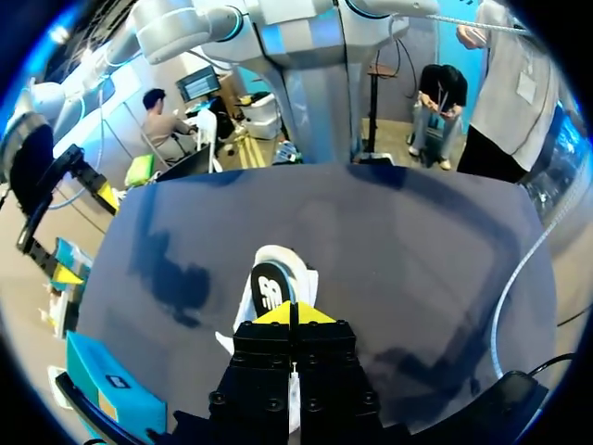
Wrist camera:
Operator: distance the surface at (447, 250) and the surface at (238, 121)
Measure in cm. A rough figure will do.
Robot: ~279 centimetres
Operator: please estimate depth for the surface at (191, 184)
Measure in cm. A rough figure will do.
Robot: ~56 centimetres
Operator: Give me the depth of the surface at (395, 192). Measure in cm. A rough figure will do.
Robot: ~39 centimetres
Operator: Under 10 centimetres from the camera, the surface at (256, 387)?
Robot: yes
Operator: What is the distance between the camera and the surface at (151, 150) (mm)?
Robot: ~1423 millimetres
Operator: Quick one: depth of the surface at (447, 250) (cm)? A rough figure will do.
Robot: ~29 centimetres
